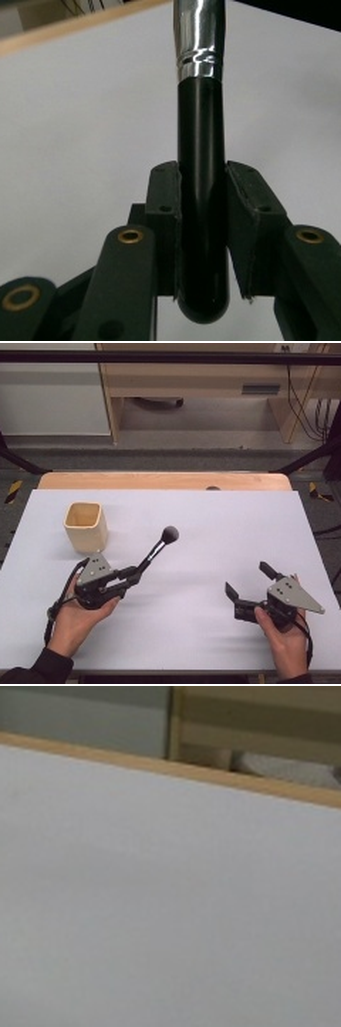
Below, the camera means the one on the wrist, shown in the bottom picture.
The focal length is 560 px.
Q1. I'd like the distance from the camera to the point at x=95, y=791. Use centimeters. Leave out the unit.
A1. 42.5

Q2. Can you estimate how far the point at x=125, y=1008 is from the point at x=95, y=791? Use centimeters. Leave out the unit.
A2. 23.6

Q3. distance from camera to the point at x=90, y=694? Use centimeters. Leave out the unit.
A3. 158.5

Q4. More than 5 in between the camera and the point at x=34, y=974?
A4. yep

